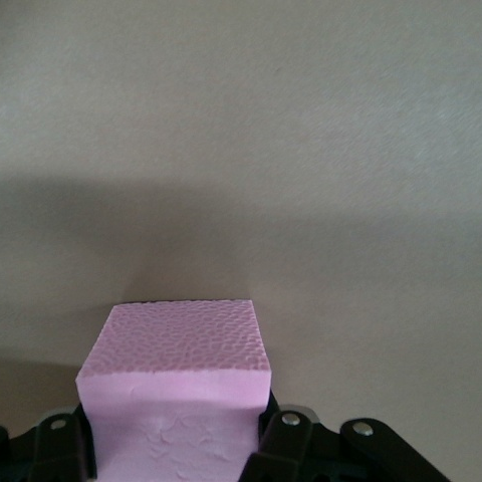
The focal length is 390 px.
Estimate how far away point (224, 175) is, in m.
0.162
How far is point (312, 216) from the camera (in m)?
0.165
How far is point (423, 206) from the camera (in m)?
0.163
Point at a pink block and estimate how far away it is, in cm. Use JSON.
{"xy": [173, 381], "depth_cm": 11.1}
